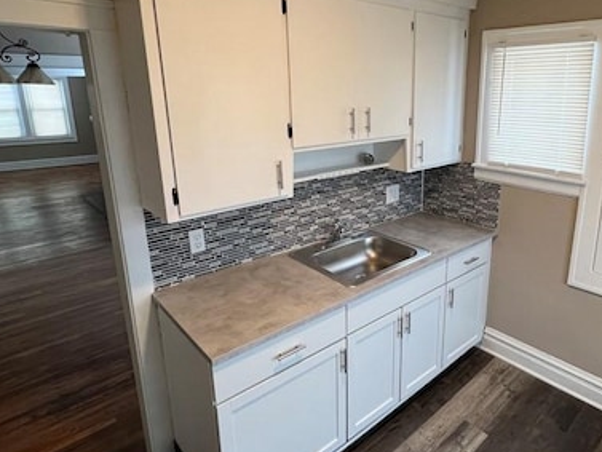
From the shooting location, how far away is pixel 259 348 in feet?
5.30

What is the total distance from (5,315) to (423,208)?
135 inches

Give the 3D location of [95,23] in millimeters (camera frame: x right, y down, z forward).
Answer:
(-702, -727, 1564)

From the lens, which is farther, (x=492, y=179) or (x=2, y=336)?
(x=2, y=336)

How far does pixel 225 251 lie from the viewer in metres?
2.12

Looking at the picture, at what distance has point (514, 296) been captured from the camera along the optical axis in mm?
2451

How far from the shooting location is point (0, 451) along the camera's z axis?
253 cm

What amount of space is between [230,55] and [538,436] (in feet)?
7.81

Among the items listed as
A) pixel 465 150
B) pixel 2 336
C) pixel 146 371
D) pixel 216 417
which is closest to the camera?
pixel 216 417

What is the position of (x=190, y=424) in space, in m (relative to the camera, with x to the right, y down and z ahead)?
(-0.43, 0.82, 1.91)

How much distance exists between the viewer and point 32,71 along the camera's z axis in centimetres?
497

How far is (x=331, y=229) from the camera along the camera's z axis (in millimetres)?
2456

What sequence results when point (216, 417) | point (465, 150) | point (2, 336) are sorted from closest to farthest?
point (216, 417), point (465, 150), point (2, 336)

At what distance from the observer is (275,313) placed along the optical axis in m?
1.72

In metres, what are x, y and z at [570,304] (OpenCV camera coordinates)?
(1.59, 0.46, 2.15)

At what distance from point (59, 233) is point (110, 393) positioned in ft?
11.5

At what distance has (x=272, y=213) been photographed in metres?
2.22

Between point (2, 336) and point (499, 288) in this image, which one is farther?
point (2, 336)

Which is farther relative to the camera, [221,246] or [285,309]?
[221,246]

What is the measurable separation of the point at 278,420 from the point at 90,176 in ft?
28.0

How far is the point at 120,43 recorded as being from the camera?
1606 millimetres

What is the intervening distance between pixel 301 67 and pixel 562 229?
169 centimetres

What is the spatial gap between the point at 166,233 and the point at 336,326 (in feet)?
2.75
